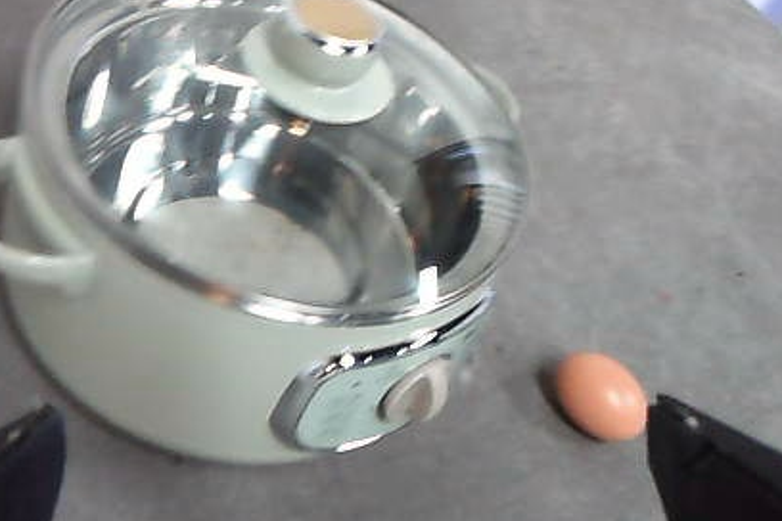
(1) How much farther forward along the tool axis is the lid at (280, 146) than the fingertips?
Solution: 38.7 cm
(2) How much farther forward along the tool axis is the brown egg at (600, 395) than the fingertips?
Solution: 33.4 cm
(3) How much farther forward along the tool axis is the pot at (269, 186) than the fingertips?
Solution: 39.5 cm
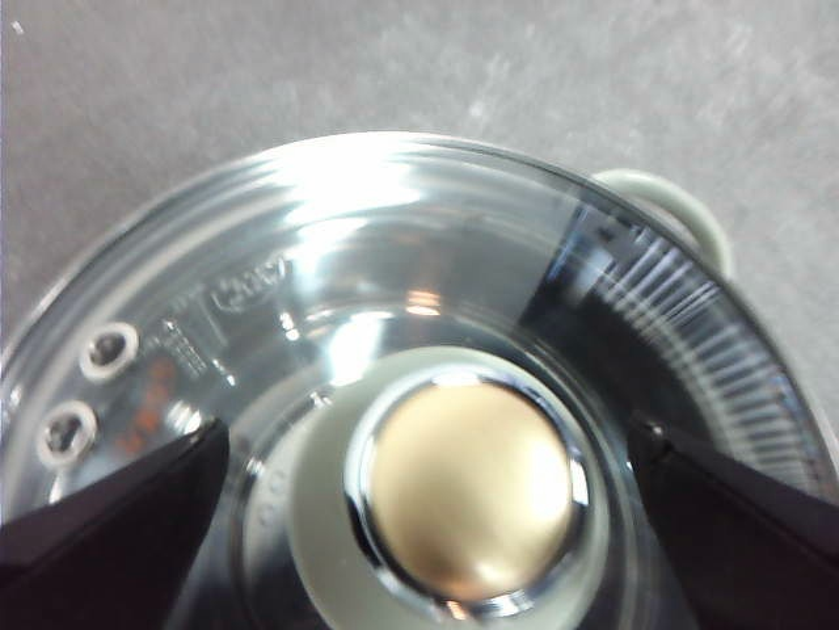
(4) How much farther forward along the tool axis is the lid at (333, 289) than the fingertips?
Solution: 8.9 cm
